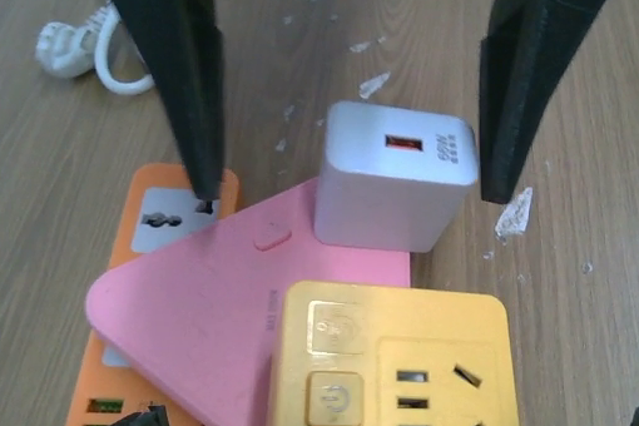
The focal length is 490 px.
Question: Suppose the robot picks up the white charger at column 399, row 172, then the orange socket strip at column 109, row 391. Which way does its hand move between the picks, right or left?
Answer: left

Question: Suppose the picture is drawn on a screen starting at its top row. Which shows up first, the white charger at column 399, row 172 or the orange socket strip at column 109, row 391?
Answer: the white charger

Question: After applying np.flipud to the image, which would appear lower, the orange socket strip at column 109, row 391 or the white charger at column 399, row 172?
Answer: the white charger

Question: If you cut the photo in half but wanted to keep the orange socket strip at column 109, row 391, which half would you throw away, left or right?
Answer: right

